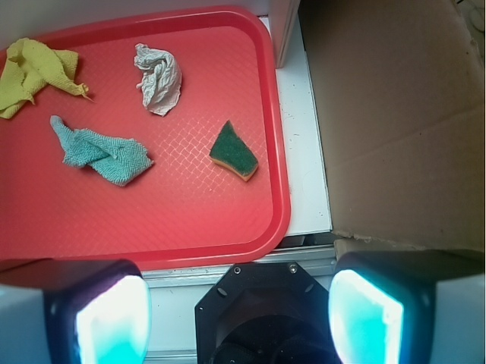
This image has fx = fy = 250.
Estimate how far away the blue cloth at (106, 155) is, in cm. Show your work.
Real size: about 10.5 cm
Endpoints: (60, 142), (147, 168)
Apparent size = sqrt((147 - 60)^2 + (168 - 142)^2) = 91 px
Depth = focal length * real size / apparent size = 250 * 10.5 / 91 = 28.8 cm
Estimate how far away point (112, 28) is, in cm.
29.5
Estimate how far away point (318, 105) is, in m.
0.282
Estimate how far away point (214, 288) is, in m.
0.261
